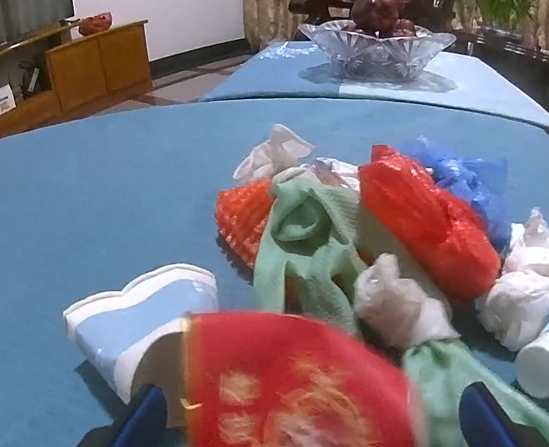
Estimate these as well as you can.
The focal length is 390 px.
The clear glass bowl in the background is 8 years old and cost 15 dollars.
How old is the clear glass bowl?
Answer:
8 years
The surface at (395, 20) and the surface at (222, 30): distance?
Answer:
137.5 in
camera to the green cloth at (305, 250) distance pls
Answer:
7.8 in
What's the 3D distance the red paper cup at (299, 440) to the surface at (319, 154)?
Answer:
11.7 in
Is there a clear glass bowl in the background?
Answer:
Yes, there is.
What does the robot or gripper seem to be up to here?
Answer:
It seems to be picking up or sorting crumpled litter on a table.
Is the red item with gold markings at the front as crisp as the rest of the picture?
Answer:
No, it looks blurry compared with much of the scene.
